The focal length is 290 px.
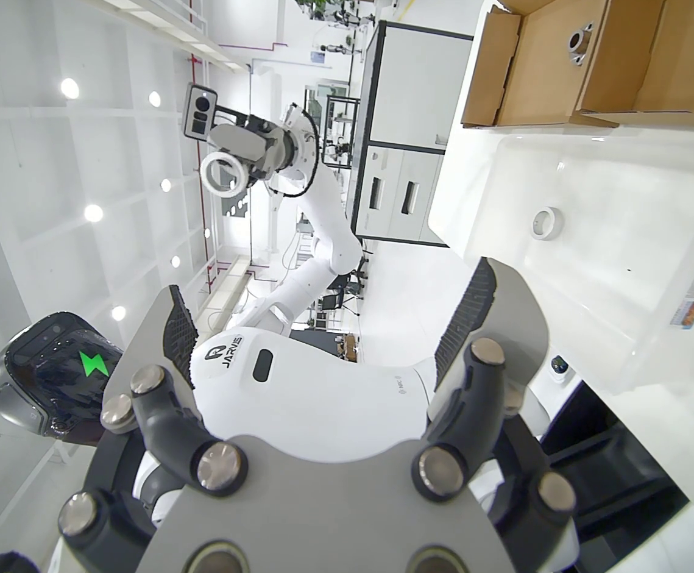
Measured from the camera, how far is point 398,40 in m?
0.849

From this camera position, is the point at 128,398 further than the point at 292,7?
No

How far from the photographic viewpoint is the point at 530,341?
7.9 centimetres

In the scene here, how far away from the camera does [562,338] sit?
40.5 centimetres

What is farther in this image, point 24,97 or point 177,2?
point 177,2

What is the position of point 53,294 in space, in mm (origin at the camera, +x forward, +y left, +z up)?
(3202, 3519, -104)

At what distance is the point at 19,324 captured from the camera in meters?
2.797

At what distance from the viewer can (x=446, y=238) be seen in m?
0.837

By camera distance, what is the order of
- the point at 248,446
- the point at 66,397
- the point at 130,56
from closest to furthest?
the point at 248,446 < the point at 66,397 < the point at 130,56

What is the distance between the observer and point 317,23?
16.448 feet

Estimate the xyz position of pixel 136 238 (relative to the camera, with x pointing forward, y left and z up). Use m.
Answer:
(4.473, 3.436, 0.757)

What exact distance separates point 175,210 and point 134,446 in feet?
20.835

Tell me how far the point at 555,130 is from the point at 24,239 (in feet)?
14.766

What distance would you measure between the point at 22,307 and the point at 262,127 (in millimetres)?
4206

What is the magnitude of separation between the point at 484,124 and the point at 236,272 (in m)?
6.760

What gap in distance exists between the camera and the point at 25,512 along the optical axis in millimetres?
3138

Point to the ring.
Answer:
[224,173]

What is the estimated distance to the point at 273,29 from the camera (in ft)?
16.839
